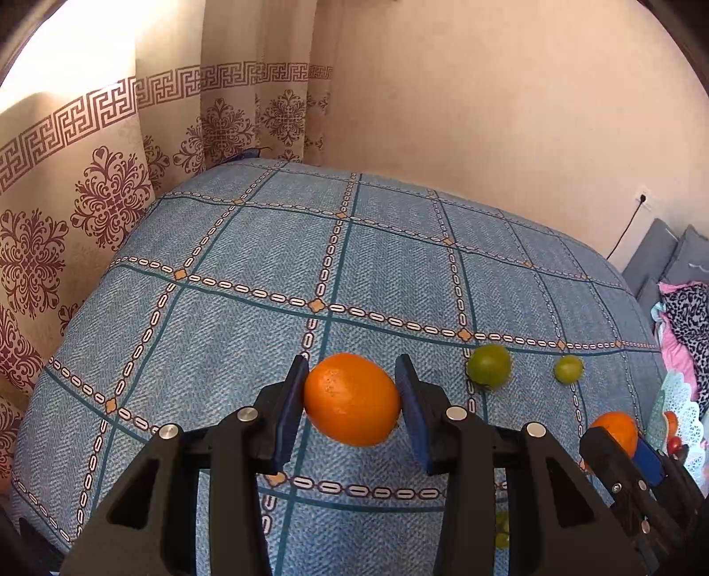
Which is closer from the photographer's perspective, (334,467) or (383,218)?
(334,467)

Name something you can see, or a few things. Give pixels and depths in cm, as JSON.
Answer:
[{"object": "bedspread", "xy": [248, 319], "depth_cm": 19.8}]

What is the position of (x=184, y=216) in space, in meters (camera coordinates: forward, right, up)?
(0.264, -0.194, 0.088)

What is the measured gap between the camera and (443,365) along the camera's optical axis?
19.9 centimetres

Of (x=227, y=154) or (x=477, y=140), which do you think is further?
(x=477, y=140)

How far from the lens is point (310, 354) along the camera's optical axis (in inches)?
7.32

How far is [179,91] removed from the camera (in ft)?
0.806

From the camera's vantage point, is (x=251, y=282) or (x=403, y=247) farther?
(x=403, y=247)

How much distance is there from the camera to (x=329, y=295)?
0.733ft

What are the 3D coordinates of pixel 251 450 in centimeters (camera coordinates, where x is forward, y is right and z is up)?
(6.6, -2.9, -4.6)

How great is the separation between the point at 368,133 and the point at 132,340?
39.66 inches

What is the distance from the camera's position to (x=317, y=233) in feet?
0.893

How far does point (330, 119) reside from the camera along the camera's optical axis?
889mm

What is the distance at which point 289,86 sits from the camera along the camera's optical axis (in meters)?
0.490

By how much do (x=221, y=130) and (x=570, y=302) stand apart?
0.640 meters

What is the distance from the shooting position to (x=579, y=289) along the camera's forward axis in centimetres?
29.5

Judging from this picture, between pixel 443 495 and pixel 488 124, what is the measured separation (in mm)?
1083

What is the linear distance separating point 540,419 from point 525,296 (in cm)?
14.6
